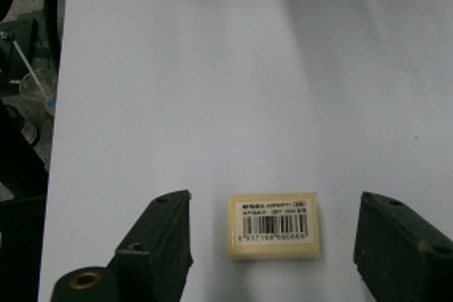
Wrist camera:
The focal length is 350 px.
[request] Not the length, the width: how wide is the barcoded eraser seen at (274, 224)?
[reply] 23 mm.
[request] How far does the barcoded eraser seen at (274, 224) lie from the point of view of this shot?
[reply] 123 mm.
[request] Please report the distance between the lens and the white stick seen at (32, 72).
[reply] 1012 mm.
